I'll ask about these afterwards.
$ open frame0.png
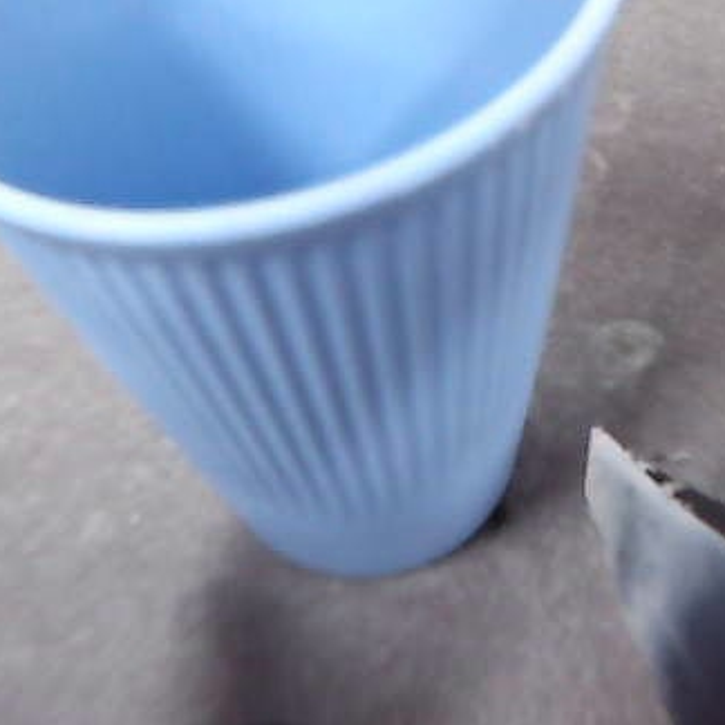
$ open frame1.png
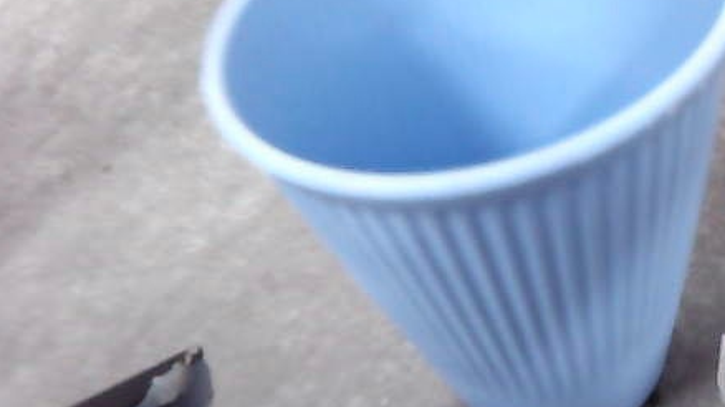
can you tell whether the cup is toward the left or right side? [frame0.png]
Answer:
left
